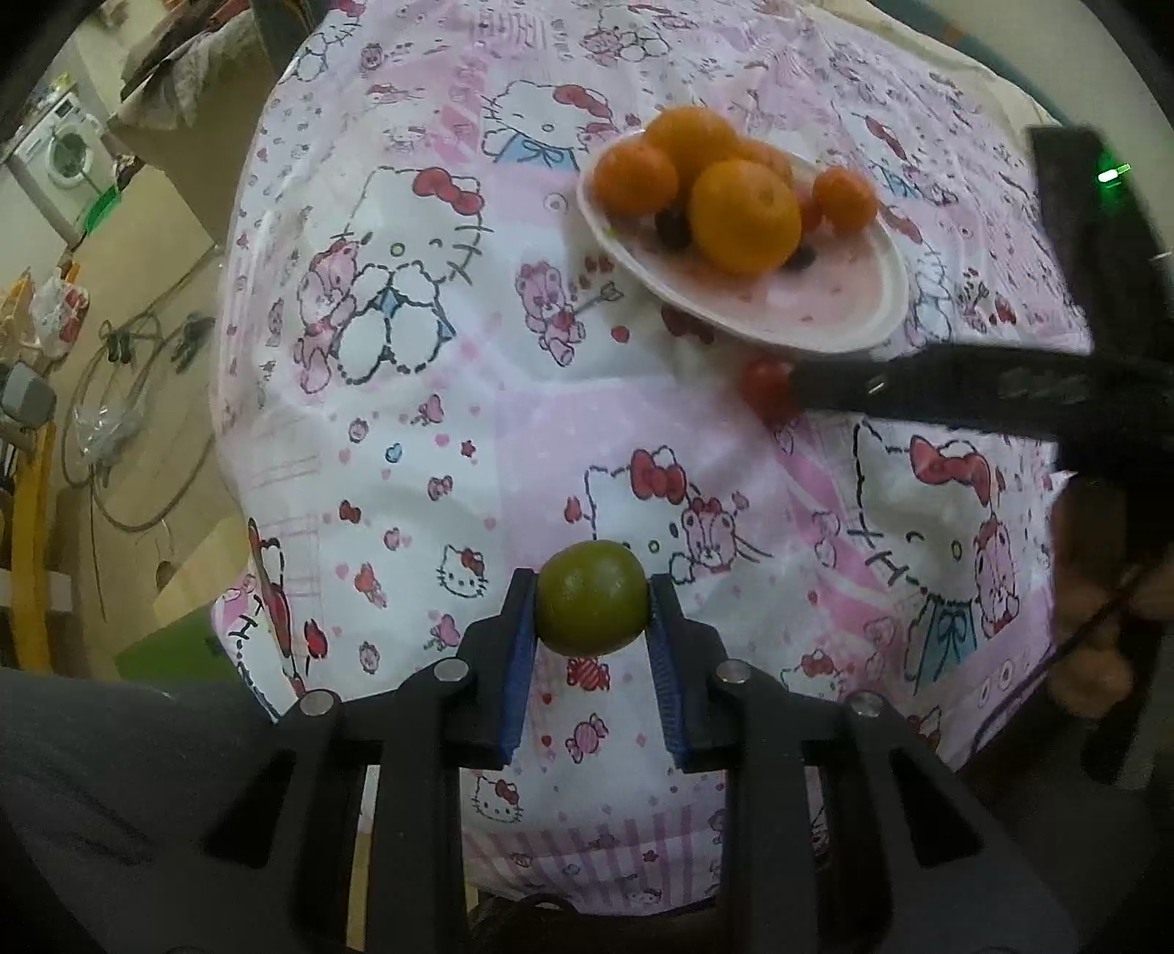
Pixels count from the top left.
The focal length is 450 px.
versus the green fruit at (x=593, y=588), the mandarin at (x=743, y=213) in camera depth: farther
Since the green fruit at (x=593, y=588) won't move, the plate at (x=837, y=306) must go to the left in the image to meet it.
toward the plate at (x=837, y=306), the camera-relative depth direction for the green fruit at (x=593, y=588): farther
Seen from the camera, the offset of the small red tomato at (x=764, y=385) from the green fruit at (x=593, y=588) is 73 millimeters to the right, 64 millimeters up and 71 millimeters forward.
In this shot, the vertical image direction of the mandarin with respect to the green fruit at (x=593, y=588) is up.
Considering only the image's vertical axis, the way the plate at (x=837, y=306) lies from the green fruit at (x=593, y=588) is up.
